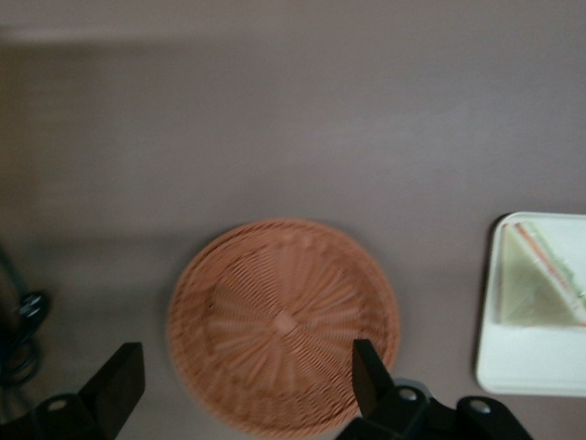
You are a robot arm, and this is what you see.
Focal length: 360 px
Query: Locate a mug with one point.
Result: not in view
Query: Find any tray and give the pixel.
Result: 529,373
Query: depth of the sandwich
Result: roughly 50.4 cm
